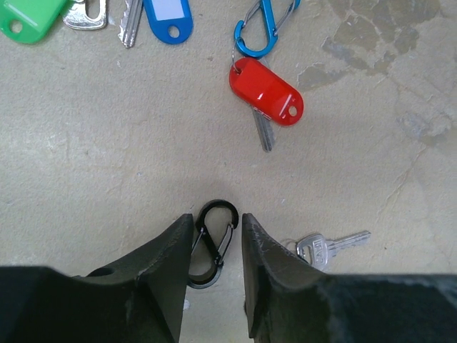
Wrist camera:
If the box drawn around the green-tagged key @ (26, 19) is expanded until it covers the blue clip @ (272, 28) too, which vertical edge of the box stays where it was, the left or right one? left
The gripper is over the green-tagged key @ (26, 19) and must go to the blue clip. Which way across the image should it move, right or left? right
